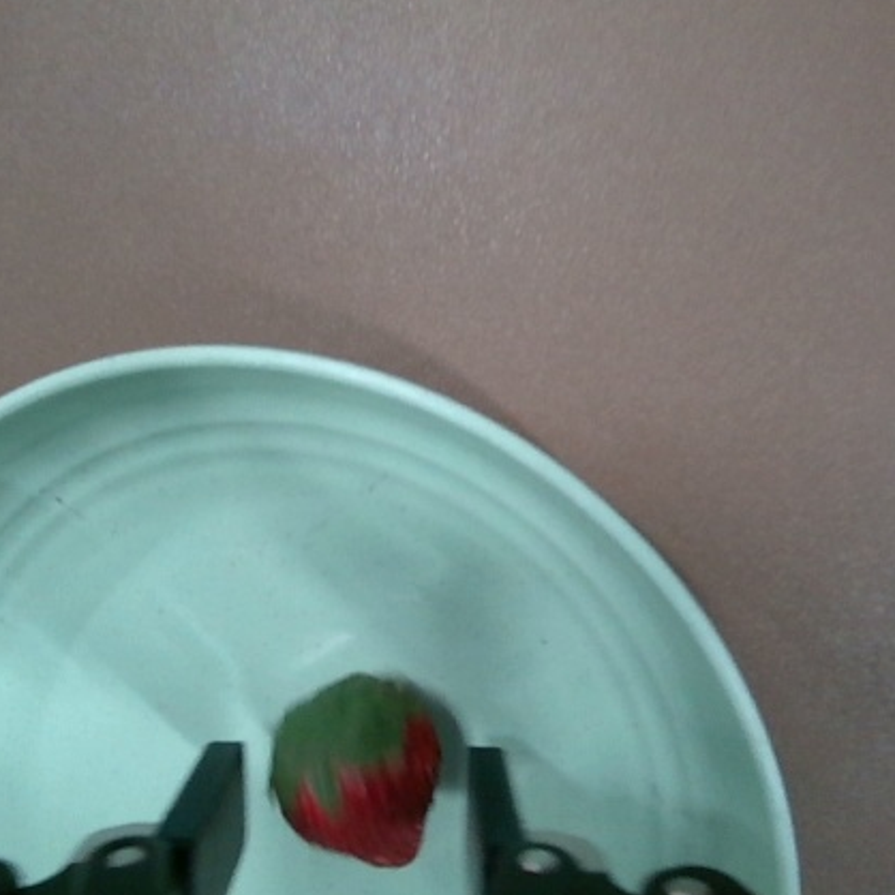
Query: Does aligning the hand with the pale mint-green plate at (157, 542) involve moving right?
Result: nope
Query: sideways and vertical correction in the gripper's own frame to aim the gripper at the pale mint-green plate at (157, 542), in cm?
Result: It's 4.1 centimeters to the left and 5.4 centimeters up.
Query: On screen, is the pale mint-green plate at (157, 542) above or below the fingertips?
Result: The pale mint-green plate at (157, 542) appears above the fingertips in the image.
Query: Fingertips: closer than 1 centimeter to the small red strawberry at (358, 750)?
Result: nope
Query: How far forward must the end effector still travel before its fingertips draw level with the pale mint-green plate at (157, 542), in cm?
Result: 1.3 centimeters more.
